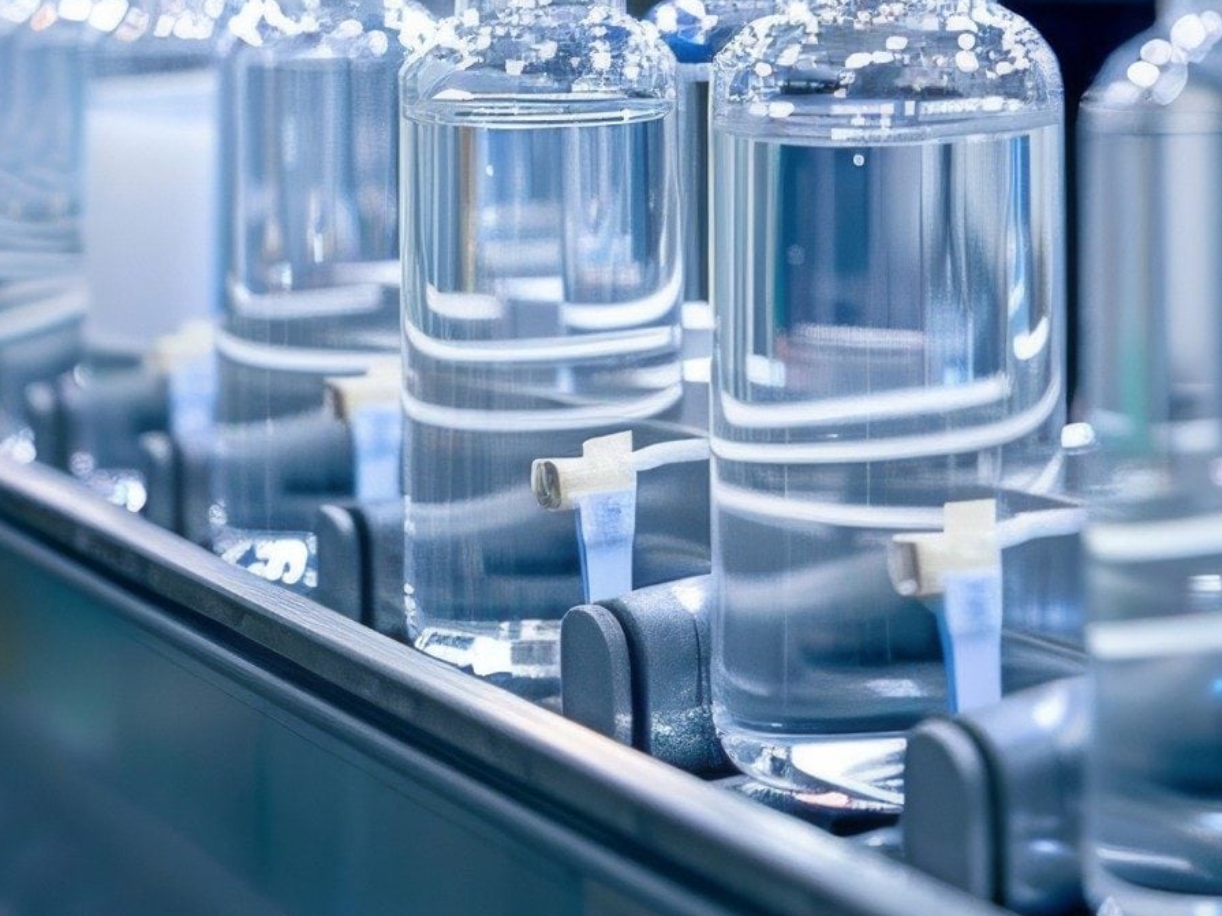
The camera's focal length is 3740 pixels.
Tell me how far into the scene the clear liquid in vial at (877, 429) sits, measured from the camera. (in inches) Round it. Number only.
14
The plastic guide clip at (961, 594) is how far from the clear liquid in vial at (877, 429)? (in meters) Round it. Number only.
0.03
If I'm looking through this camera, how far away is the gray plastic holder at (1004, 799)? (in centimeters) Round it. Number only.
29
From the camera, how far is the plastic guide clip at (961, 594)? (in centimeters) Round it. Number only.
32
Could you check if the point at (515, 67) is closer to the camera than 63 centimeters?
Yes
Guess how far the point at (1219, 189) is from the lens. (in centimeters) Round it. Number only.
31
